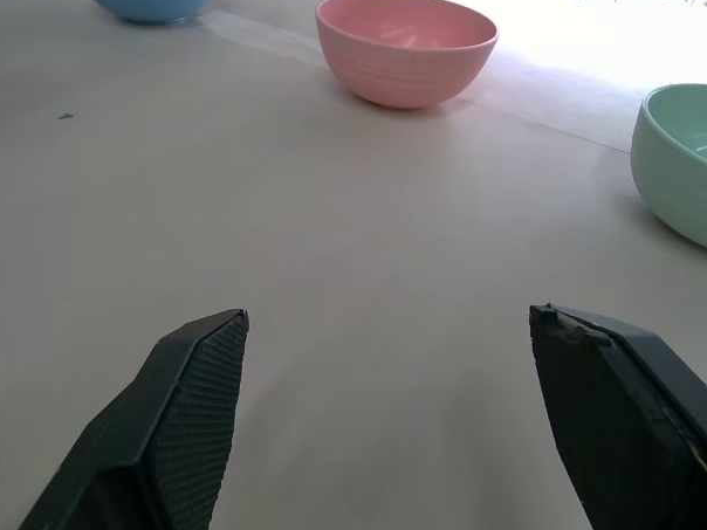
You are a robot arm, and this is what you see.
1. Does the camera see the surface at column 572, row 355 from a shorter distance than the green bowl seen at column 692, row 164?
yes
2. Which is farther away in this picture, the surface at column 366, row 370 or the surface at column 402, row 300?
surface at column 402, row 300
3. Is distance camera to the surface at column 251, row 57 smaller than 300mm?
no
